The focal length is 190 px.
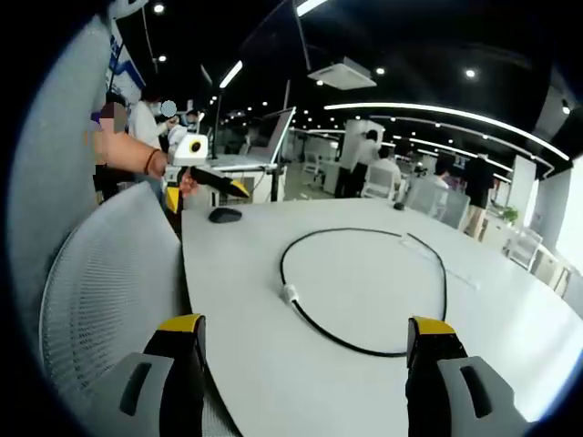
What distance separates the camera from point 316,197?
13.389 ft

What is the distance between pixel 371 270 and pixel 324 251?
11.9 cm

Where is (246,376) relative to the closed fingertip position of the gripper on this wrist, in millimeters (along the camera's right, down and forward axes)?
(-62, 101, 32)

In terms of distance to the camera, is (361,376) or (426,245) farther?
(426,245)

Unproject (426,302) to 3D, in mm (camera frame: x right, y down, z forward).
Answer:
(248, 150, 298)

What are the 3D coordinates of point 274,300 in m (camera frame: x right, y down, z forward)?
(-0.039, 0.116, 0.283)

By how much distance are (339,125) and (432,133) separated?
2725 millimetres

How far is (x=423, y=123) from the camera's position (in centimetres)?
382.9

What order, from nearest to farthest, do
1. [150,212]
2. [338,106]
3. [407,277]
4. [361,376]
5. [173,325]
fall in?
[173,325], [361,376], [150,212], [407,277], [338,106]

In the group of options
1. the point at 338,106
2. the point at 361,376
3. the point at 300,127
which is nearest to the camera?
the point at 361,376

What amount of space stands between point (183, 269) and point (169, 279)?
70 mm

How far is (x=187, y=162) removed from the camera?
30.8 cm

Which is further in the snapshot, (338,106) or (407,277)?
(338,106)

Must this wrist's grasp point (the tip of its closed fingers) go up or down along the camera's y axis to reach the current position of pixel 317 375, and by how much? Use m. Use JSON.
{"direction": "down", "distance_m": 0.107}

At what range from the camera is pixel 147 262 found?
224 mm

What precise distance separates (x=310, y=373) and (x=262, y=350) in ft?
0.207

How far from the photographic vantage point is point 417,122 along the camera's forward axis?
389.7 centimetres

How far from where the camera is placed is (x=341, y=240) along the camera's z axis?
518 millimetres

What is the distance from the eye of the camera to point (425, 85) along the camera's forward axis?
2149mm

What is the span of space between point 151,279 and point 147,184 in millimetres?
209

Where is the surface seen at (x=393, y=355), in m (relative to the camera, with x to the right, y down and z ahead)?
(0.126, 0.174, 0.195)

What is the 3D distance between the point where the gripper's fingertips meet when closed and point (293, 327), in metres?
0.136

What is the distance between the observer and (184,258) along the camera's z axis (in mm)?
340

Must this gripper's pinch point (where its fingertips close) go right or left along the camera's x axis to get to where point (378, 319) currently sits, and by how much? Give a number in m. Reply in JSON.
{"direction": "right", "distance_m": 0.120}

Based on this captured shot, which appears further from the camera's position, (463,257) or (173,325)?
(463,257)

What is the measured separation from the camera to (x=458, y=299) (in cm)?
30.0

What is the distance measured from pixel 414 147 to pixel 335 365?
18.997ft
